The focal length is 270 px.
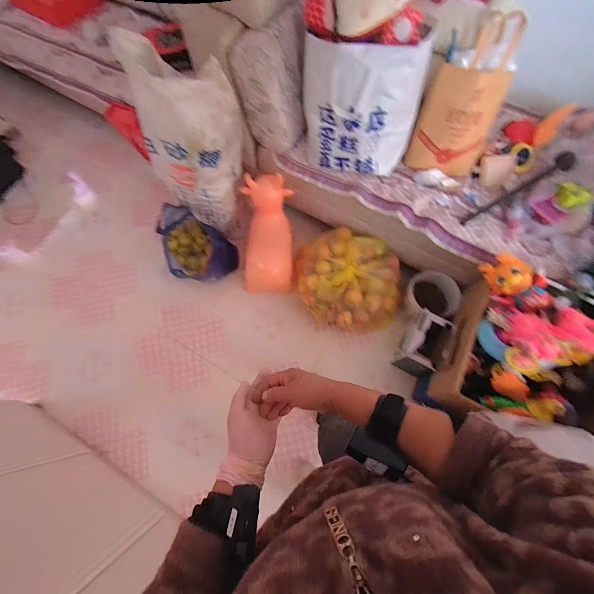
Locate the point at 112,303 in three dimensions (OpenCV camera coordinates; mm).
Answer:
(-879, 30, 1312)

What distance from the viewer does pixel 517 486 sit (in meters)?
0.246

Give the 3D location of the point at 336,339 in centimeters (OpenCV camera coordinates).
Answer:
(18.8, 20.0, 130.0)

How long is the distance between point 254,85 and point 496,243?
1.040 metres

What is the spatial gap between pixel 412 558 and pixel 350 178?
1163mm

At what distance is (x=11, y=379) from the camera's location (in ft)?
3.925

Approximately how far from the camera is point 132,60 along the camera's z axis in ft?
2.542

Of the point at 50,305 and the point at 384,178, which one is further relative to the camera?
the point at 50,305

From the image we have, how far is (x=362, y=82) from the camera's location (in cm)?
84.3

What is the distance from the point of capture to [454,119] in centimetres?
97.7

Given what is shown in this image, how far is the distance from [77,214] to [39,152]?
1.644ft

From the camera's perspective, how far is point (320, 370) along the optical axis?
1.305 meters

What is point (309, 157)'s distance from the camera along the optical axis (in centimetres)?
114.5

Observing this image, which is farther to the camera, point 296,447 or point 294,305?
point 294,305

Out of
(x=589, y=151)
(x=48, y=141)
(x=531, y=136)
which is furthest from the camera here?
(x=48, y=141)

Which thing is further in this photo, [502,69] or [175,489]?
[175,489]

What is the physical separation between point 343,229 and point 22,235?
169.3cm

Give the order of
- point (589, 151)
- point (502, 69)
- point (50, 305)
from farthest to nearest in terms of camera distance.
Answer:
point (50, 305) → point (589, 151) → point (502, 69)

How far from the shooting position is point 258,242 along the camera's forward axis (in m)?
1.235

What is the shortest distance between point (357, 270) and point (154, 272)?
3.205 feet

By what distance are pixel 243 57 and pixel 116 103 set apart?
73.0cm

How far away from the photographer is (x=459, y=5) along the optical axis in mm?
865

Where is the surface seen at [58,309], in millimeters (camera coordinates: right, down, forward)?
(-1102, 58, 1271)
